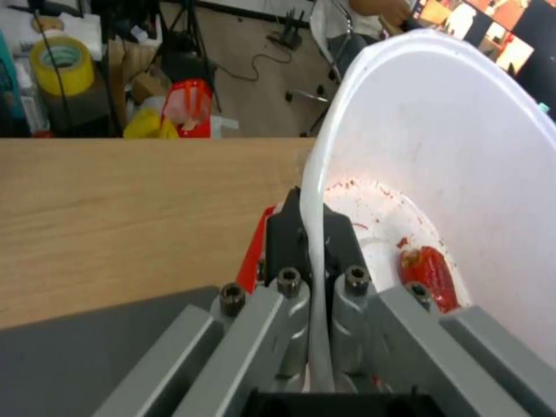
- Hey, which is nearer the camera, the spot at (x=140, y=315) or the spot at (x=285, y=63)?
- The spot at (x=140, y=315)
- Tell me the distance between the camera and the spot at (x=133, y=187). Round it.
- 50 cm
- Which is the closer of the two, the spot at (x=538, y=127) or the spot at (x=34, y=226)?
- The spot at (x=538, y=127)
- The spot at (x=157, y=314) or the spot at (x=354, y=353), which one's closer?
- The spot at (x=354, y=353)
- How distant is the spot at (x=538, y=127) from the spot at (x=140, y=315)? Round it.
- 45 cm
